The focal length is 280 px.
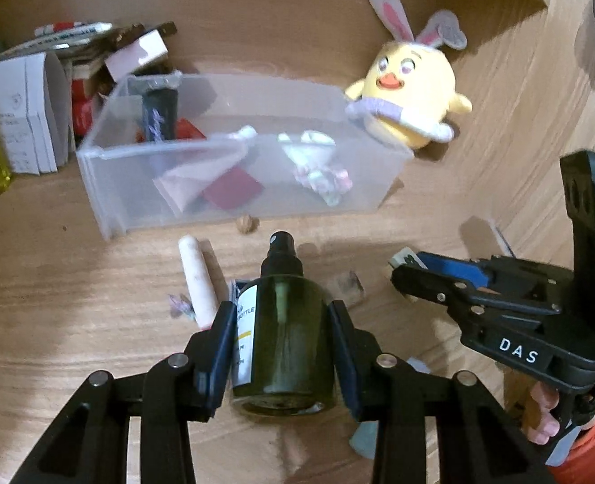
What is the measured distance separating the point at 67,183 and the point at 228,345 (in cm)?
24.6

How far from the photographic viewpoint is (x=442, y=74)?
11.86 inches

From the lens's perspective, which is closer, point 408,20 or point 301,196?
point 301,196

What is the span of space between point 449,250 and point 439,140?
169mm

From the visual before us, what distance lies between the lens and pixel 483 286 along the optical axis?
15.4 centimetres

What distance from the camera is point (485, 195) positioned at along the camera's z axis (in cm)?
35.1

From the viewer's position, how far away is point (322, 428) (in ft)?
0.43

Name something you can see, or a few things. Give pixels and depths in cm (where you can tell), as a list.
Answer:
- green spray bottle (283, 335): 9.3 cm
- wooden tabletop (37, 299)
- pink-white tube (196, 281): 15.8 cm
- yellow chick plush (409, 98): 31.9 cm
- small nut (246, 224): 21.2 cm
- clear plastic bin (239, 201)

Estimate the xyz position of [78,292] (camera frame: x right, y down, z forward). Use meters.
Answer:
(-0.146, 0.035, 0.140)

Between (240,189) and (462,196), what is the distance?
1.135ft

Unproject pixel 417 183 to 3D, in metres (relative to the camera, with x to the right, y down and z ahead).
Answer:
(0.166, -0.080, 0.348)

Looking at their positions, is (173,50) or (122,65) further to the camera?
(173,50)

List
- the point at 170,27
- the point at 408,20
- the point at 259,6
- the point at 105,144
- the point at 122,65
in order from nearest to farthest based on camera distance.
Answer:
the point at 105,144 < the point at 122,65 < the point at 170,27 < the point at 259,6 < the point at 408,20

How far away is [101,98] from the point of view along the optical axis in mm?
236

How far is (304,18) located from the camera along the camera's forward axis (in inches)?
12.21

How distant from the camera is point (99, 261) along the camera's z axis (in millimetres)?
160

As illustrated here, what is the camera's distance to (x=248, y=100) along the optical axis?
284 millimetres

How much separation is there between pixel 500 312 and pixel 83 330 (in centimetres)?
23.2
